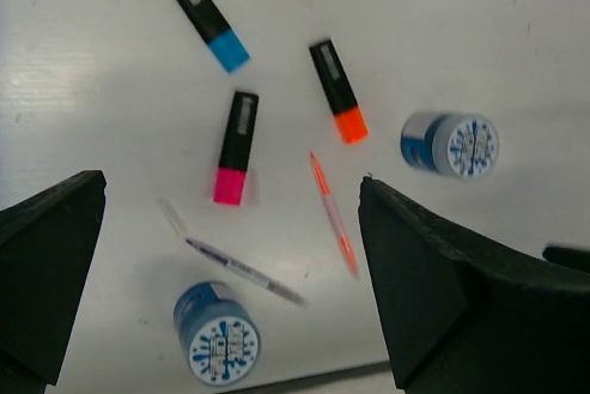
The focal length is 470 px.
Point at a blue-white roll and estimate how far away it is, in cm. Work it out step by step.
Pixel: (219, 338)
Opposite edges: (192, 287), (238, 379)
Apparent size = √((238 - 192)² + (379 - 287)²) = 103 px
True size ≈ 8.7 cm
Depth = focal length × true size / apparent size = 470 × 8.7 / 103 = 39.7 cm
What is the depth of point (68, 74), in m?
0.394
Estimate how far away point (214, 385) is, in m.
0.381
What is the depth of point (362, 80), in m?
0.477
